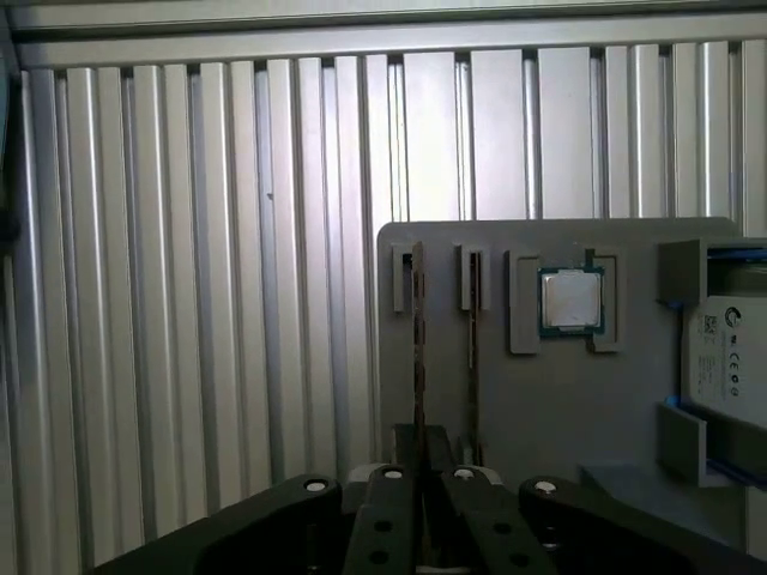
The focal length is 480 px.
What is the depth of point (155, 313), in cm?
28.1
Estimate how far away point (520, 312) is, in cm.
26.0
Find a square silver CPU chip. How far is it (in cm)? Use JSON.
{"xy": [571, 290], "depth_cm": 25.8}
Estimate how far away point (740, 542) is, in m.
0.28
